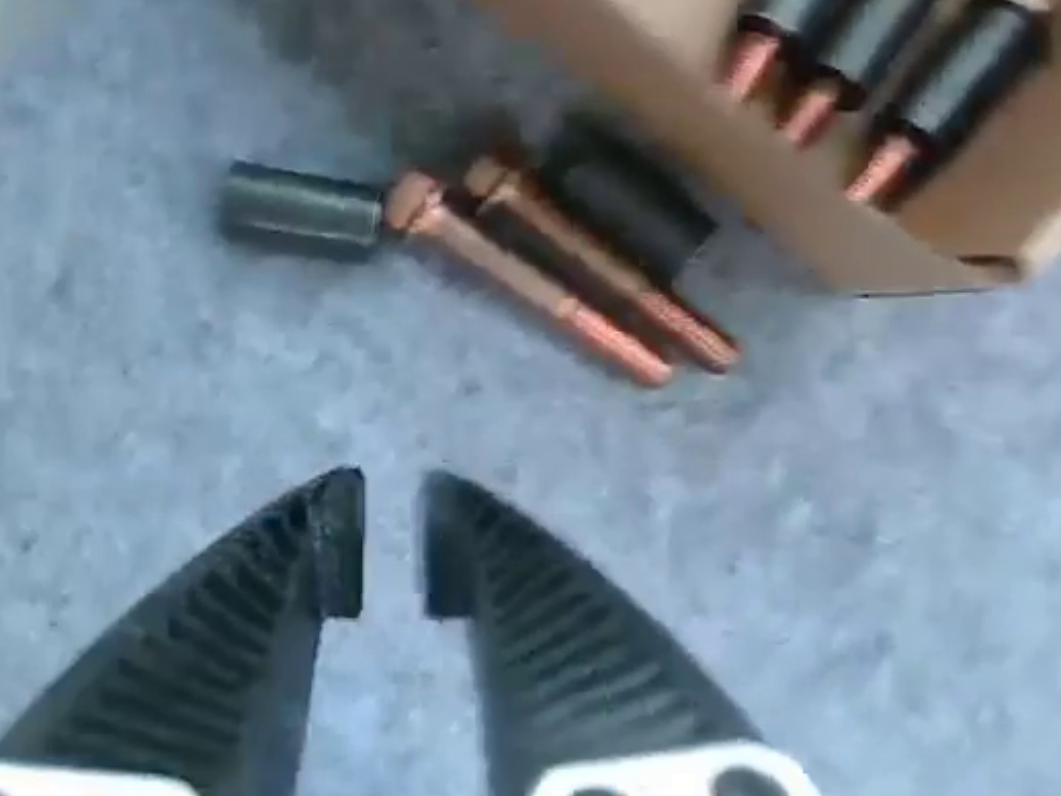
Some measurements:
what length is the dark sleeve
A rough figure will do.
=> 0.04 m
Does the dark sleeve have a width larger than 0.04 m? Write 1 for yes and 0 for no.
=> 0
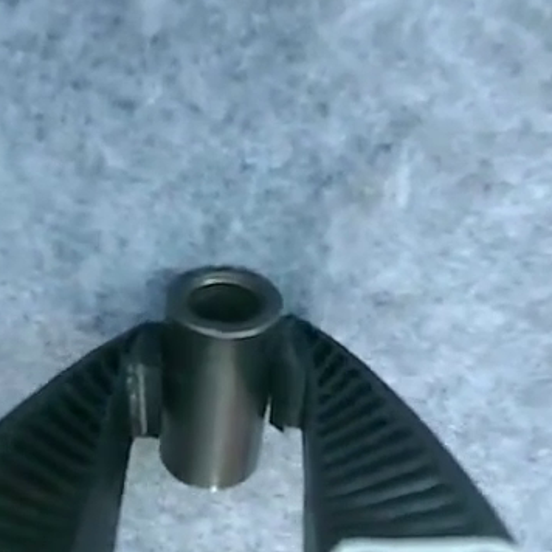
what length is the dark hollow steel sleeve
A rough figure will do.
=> 0.04 m
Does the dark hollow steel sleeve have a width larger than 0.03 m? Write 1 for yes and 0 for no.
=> 0
